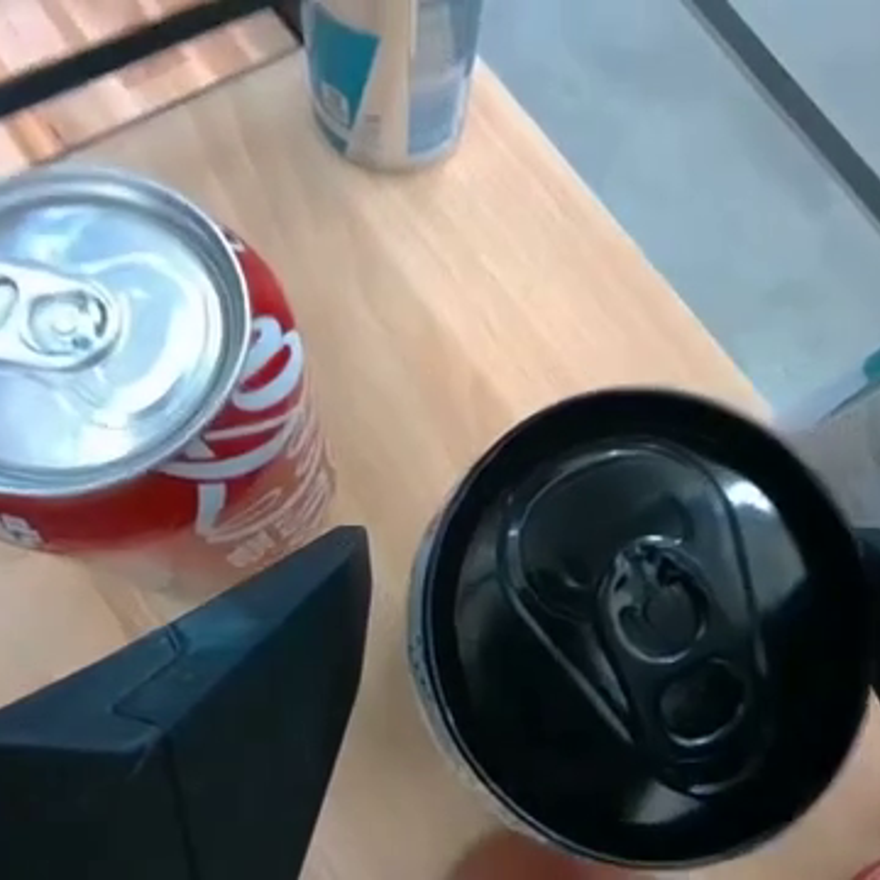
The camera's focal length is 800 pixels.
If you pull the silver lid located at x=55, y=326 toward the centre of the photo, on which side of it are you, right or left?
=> right
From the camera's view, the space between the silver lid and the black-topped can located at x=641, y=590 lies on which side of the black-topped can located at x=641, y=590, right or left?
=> left
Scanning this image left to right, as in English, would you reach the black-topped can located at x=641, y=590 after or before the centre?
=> after
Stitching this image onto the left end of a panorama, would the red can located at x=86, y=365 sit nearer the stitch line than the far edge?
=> no
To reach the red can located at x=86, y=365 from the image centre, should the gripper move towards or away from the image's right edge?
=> away from
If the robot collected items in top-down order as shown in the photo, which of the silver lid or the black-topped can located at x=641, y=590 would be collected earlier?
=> the silver lid
